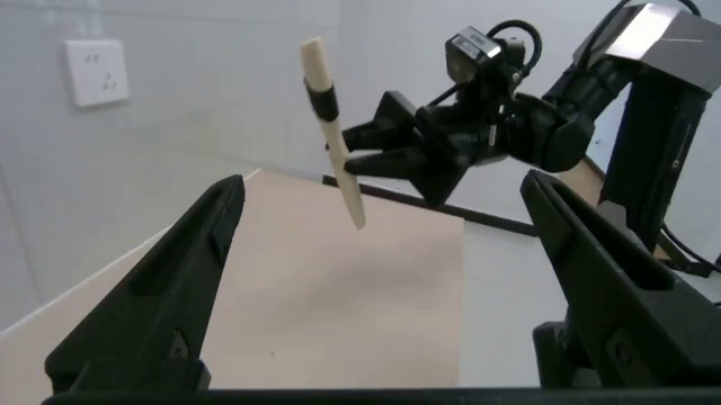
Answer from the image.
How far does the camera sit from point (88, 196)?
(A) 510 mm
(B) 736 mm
A
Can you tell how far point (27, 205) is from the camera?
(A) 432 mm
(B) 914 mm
A
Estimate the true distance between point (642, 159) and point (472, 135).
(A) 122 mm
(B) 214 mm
B
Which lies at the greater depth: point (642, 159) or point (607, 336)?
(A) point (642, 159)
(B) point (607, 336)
A
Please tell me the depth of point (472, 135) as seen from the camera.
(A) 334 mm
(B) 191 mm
A
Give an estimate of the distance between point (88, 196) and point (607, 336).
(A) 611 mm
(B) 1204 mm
A
